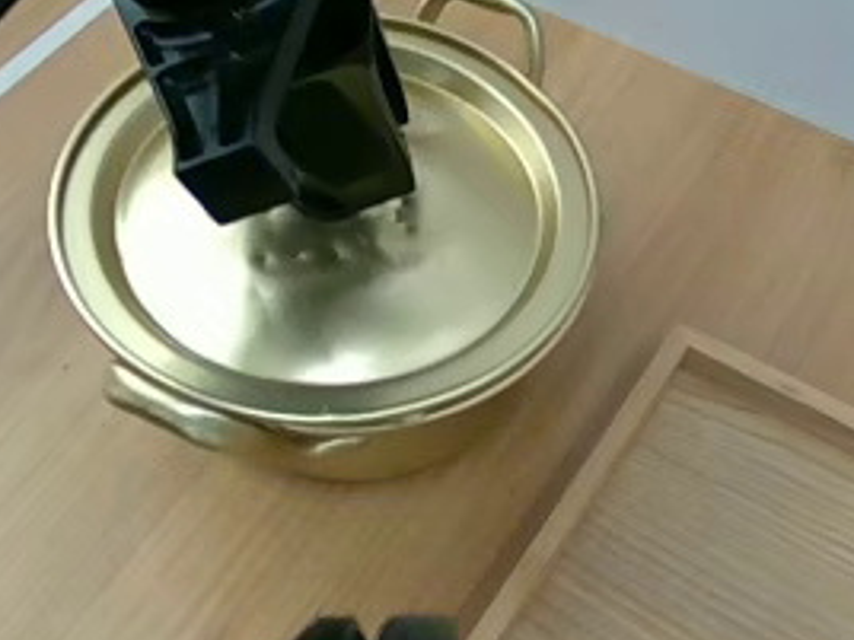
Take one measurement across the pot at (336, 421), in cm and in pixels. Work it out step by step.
Actual size ≈ 16.9 cm
Edges: (82, 314), (599, 199)
Size in pixels = √((599 − 82)² + (314 − 199)²) = 530 px
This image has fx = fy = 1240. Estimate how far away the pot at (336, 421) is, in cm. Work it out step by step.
Depth = focal length × actual size ÷ size in pixels = 1240 × 16.9 ÷ 530 = 39.5 cm
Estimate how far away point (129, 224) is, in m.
0.40
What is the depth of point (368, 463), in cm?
41.3
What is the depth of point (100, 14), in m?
0.56
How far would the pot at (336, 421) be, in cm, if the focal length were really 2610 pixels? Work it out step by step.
Depth = focal length × actual size ÷ size in pixels = 2610 × 16.9 ÷ 530 = 83.2 cm
